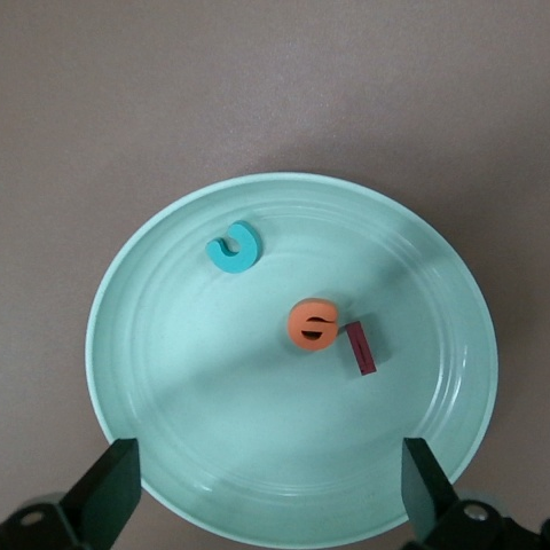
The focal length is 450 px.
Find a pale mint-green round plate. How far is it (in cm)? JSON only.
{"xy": [269, 444], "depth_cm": 24.2}
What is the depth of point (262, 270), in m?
0.22
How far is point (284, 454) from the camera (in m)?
0.24
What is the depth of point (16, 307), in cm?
23.5
